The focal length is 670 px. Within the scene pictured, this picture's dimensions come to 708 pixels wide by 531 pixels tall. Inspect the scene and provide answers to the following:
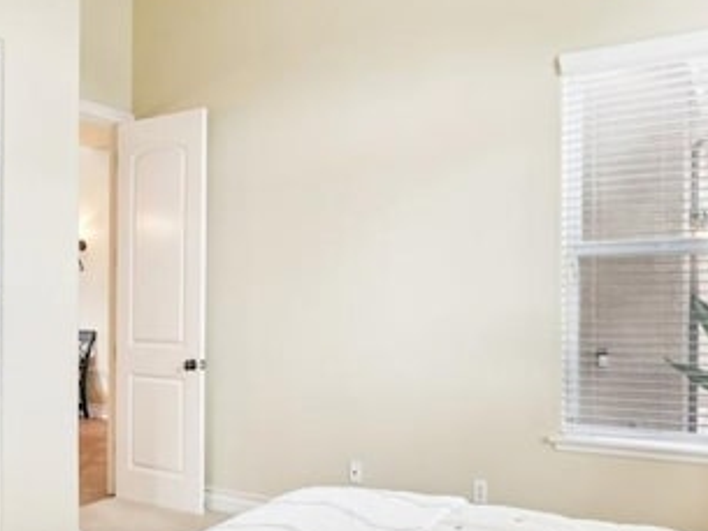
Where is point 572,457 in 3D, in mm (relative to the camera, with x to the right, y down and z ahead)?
(978, 863, 2857)

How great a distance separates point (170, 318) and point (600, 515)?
2552 millimetres

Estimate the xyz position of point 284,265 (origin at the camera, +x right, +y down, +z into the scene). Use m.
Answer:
(-0.38, 0.01, 3.72)

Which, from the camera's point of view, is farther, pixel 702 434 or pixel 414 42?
pixel 414 42

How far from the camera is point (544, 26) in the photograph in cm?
307

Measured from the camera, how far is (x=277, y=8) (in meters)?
3.84

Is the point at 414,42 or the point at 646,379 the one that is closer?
the point at 646,379

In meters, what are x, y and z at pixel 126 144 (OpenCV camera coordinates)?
(-1.36, -0.71, 4.19)

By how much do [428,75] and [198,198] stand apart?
4.81ft

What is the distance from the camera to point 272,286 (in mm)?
3746

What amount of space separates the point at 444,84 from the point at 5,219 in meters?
2.06

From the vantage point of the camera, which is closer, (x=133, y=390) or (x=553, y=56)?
(x=553, y=56)

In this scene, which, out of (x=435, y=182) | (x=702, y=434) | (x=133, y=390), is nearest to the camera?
(x=702, y=434)

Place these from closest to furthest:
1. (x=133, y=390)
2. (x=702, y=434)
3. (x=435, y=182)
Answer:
(x=702, y=434) < (x=435, y=182) < (x=133, y=390)

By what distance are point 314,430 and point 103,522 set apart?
4.19 feet

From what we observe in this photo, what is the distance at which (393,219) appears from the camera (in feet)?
11.1

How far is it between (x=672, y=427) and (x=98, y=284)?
650cm

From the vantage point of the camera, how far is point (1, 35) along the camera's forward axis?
295 cm

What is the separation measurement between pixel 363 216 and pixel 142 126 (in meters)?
1.56

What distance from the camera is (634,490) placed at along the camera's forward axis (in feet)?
8.91

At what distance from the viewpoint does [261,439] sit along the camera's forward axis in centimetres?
372

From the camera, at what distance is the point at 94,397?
7.50m

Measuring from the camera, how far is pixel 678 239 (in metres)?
2.76
